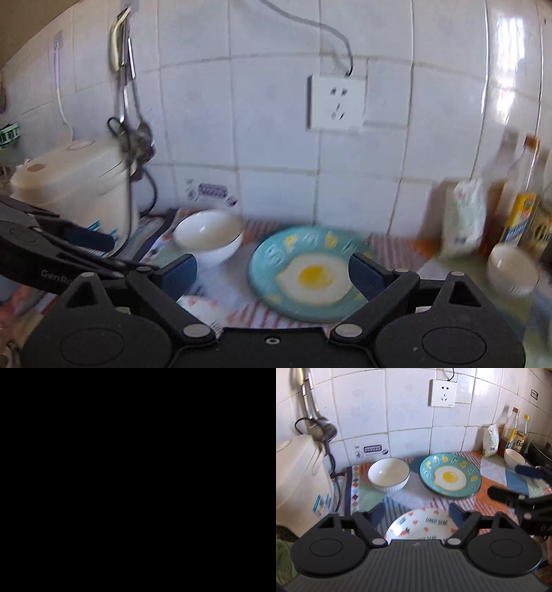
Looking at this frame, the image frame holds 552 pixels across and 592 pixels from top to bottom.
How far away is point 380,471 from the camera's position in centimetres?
37.8

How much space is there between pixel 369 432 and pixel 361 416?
0.06 meters

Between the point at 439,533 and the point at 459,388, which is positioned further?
the point at 459,388

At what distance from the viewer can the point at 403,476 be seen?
371 mm

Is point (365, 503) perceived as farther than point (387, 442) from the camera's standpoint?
No

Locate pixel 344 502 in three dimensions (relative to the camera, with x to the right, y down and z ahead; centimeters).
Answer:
(-20.7, 8.3, 33.0)

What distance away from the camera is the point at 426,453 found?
493 millimetres

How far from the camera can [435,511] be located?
29.7 cm

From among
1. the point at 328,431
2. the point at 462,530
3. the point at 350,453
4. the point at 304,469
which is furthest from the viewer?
the point at 350,453

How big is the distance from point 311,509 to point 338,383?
32.3cm

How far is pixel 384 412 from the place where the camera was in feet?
1.12

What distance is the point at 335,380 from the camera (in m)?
0.23

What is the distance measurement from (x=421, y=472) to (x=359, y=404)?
0.895 feet

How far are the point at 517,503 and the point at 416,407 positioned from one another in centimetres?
36.7

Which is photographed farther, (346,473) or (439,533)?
(346,473)

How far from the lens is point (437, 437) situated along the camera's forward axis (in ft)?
1.51

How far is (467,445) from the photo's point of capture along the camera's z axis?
521 millimetres

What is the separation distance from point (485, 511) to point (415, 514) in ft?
0.67

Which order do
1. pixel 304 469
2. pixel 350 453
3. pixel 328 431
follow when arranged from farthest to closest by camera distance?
1. pixel 350 453
2. pixel 328 431
3. pixel 304 469

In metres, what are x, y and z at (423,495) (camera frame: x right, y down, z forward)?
(0.023, 0.061, 0.366)

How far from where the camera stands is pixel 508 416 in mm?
464

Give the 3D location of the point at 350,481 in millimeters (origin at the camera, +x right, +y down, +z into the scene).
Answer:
(-214, 23, 386)

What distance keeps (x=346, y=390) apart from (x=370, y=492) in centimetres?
30.7
